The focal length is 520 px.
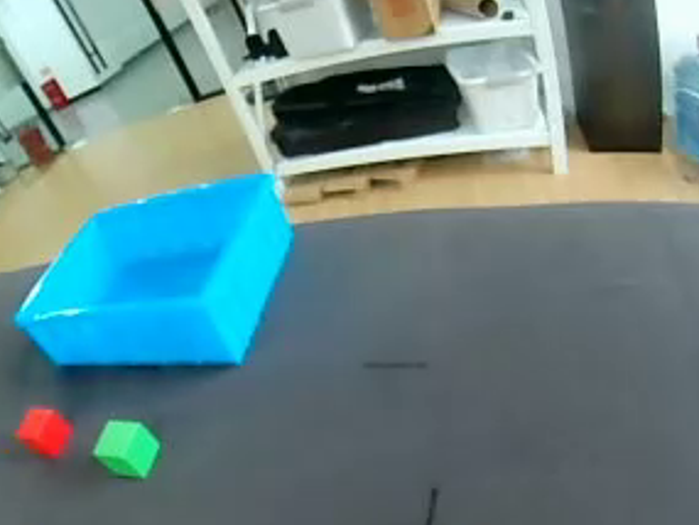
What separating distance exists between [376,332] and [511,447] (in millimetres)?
137

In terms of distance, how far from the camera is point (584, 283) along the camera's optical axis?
364mm

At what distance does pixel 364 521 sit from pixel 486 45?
76.69 inches

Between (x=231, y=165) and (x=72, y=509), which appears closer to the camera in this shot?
(x=72, y=509)

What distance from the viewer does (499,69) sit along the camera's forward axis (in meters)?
1.716

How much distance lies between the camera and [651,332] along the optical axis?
1.027 ft

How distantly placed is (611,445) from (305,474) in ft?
0.617

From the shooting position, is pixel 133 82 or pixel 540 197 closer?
pixel 540 197

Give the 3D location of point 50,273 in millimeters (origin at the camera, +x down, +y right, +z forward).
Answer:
(0, -289, 450)

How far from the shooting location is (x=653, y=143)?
170.9 cm

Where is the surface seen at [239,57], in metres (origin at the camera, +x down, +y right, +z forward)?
(-1.400, -0.675, 3.249)

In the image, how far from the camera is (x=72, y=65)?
3.670m

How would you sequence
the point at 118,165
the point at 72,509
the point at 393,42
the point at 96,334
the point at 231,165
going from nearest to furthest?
the point at 72,509, the point at 96,334, the point at 393,42, the point at 231,165, the point at 118,165

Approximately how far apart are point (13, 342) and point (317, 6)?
1.408 metres

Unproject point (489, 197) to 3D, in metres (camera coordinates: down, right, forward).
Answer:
(-0.235, 0.479, 1.740)

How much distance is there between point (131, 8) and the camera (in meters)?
3.382

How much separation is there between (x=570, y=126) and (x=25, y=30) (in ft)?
13.344

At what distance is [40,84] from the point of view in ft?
12.316

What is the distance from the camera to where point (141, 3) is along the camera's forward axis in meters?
3.357

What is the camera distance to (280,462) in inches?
12.21

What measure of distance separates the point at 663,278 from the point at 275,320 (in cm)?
31.2

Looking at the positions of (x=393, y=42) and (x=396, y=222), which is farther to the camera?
(x=393, y=42)

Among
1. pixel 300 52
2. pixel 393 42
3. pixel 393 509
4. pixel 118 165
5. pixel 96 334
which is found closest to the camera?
pixel 393 509
